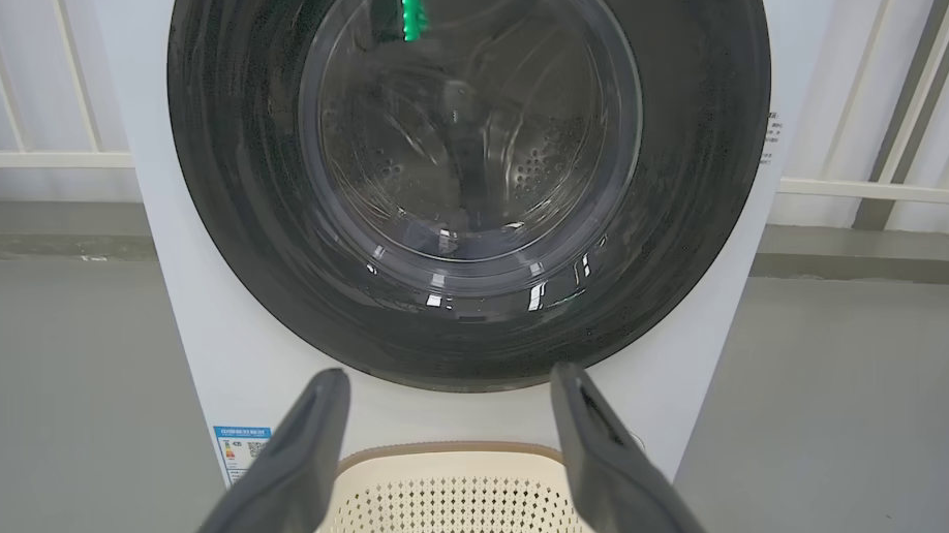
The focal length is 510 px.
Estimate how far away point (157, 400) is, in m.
0.770
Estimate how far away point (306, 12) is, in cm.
37.3
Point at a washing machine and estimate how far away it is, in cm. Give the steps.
Position in the image: (459, 120)
Edges: (145, 206), (768, 206)
Apparent size = 768 - 145 = 623 px
True size ≈ 56.8 cm
Depth = focal length * true size / apparent size = 510 * 56.8 / 623 = 46.5 cm
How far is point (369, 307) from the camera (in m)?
0.474
